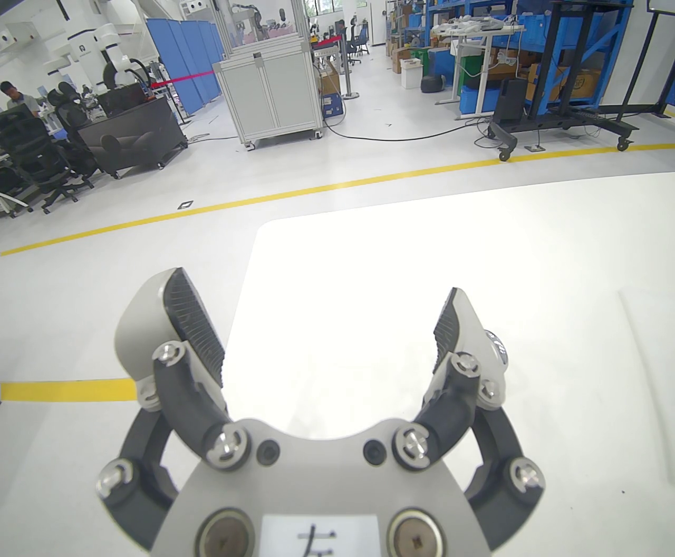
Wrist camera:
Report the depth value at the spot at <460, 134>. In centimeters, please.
228.1 cm

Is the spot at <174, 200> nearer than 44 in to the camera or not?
No

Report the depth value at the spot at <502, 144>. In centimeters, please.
200.2 cm

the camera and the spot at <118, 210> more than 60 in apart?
Yes

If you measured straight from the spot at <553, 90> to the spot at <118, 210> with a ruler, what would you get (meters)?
4.037 m

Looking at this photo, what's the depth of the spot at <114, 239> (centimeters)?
194.9 cm

